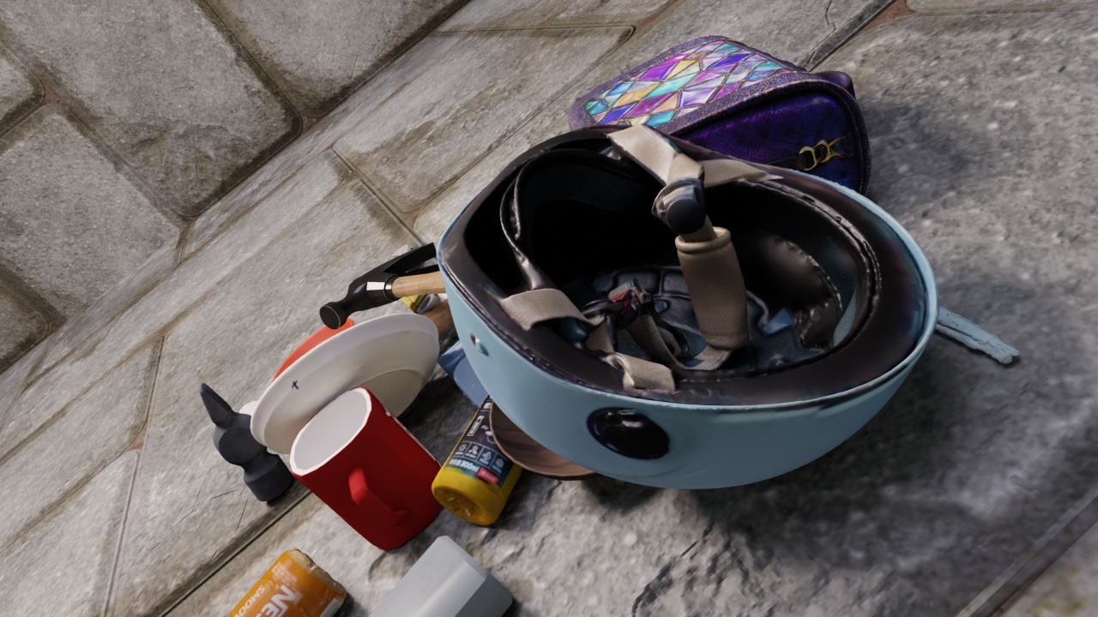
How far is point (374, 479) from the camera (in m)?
0.563
